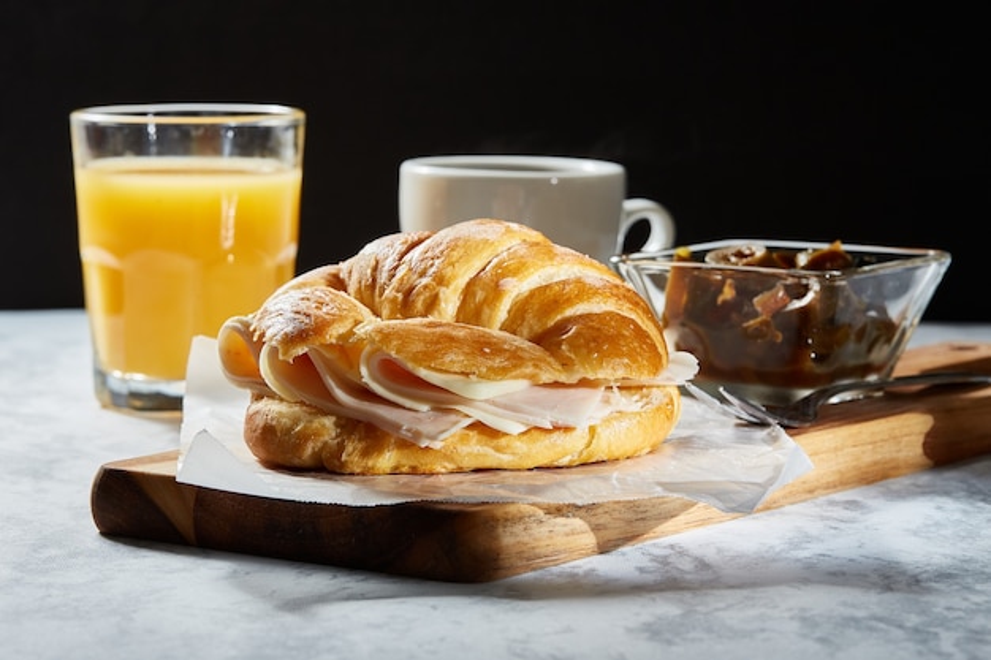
Q1. So how long's the drinking glass near [178, 233], in millimetres? A rough figure will do.
A1. ~122 mm

Q2. How long is the white ceramic cup near [532, 200], in millimetres? A rough figure will do.
A2. ~106 mm

Q3. What is the true length of the croissant sandwich near [451, 358], not its size in pixels, in millimetres? A rough figure will do.
A3. ~146 mm

Q4. Can you estimate how wide the drinking glass near [178, 233] actually is, in millimetres? A rough figure will do.
A4. ~86 mm

Q5. the drinking glass near [178, 233] vs the white parchment paper near [665, 470], which is further away
A5. the drinking glass

Q6. Can you tell me whether the croissant sandwich near [451, 358] or the white ceramic cup near [532, 200] is closer to the camera?
A6. the croissant sandwich

